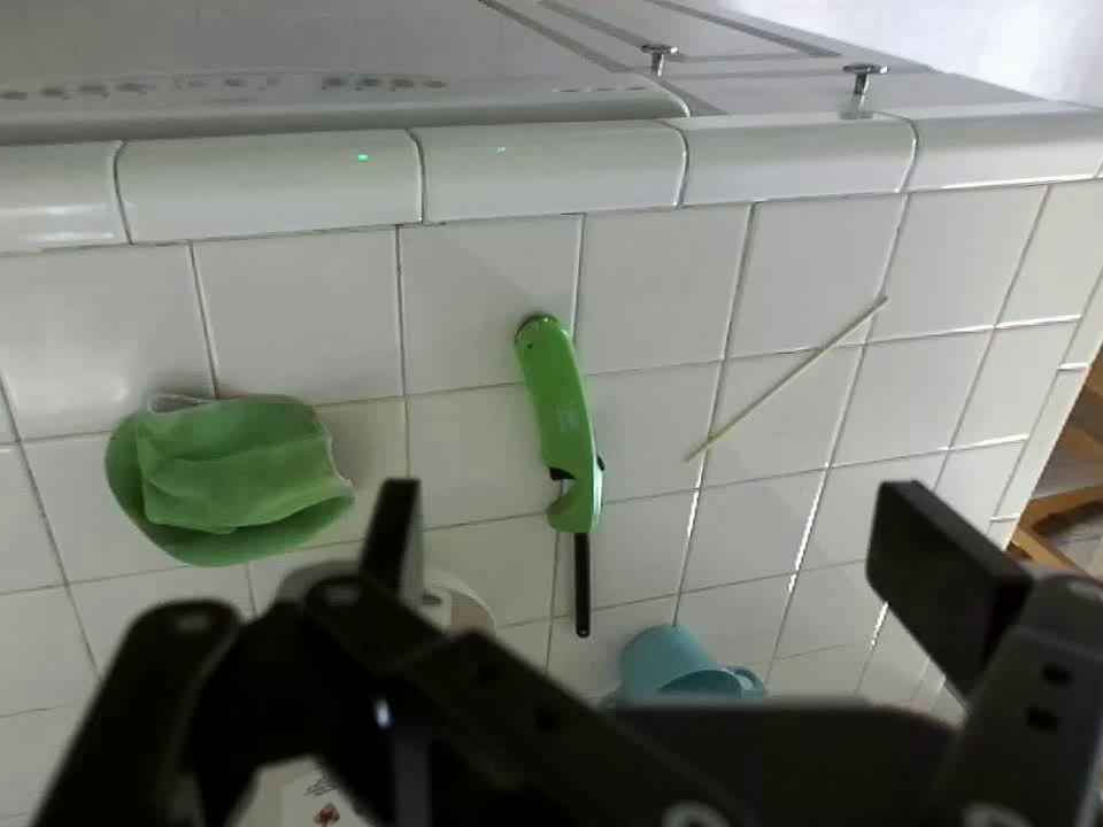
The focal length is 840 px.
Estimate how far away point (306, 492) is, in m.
0.51
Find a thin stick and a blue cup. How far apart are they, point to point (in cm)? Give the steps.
Thin stick: at (882, 300), depth ≈ 59.0 cm
Blue cup: at (668, 667), depth ≈ 68.0 cm
Offset across the image ≈ 31.3 cm
Depth offset = 68.0 - 59.0 = 9.0 cm
Distance = √(offset across the image² + depth offset²) = √(31.3² + 9.0²) = 32.6 cm
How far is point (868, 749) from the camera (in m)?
0.09
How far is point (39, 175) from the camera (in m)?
0.41
